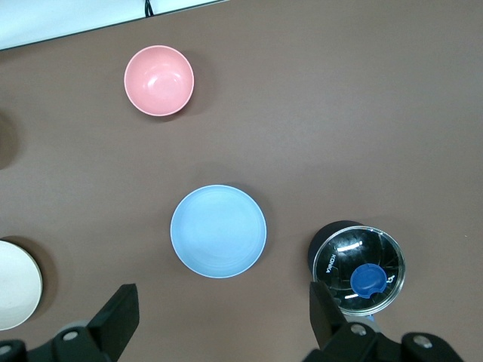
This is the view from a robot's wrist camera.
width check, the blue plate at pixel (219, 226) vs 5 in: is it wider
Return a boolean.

True

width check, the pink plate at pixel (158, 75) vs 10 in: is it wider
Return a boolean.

False

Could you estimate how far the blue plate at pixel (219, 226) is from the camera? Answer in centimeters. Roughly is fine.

Estimated at 62 cm.

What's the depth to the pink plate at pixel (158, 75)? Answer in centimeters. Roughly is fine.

It's roughly 60 cm from the lens.

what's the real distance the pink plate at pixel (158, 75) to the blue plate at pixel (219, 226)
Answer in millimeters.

I'd say 337 mm.

